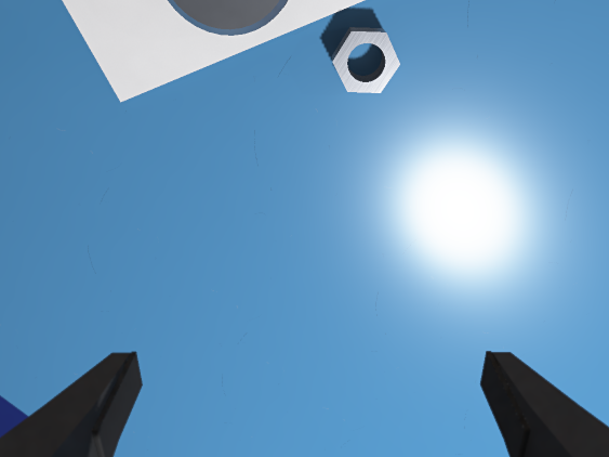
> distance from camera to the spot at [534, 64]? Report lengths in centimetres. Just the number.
34
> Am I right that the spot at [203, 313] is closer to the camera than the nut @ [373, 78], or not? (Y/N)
N.
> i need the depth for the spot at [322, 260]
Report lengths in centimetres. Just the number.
42
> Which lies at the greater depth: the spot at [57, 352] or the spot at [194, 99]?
spot at [57, 352]
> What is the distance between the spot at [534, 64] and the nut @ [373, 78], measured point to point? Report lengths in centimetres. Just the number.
11
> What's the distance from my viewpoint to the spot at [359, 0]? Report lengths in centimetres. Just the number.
32
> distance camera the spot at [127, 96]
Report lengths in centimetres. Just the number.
35
